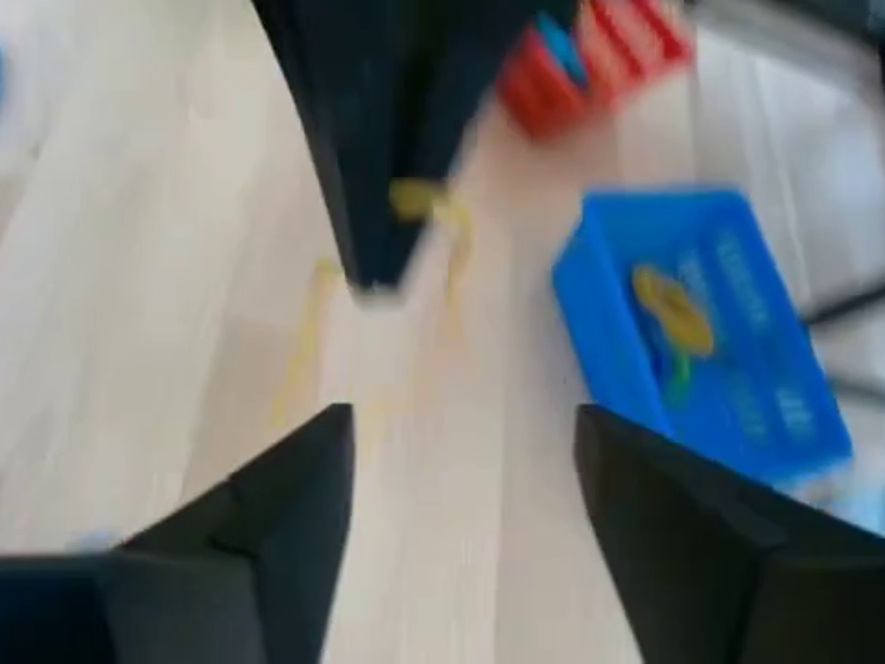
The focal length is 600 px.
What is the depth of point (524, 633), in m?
0.265
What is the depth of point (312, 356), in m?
0.276
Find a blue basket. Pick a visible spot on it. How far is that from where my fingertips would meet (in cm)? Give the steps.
Where the fingertips would meet: at (474, 429), depth ≈ 10.9 cm
Blue basket: at (753, 415), depth ≈ 33.3 cm
Forward = object depth - fingertip depth = 33.3 - 10.9 = 22.4 cm
Right of the fingertips ≈ 17.8 cm
Down from the fingertips ≈ 3.1 cm
Straight-line distance = √(forward² + right² + down²) = √(22.4² + 17.8² + 3.1²) = 28.8 cm
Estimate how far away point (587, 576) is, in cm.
28.4
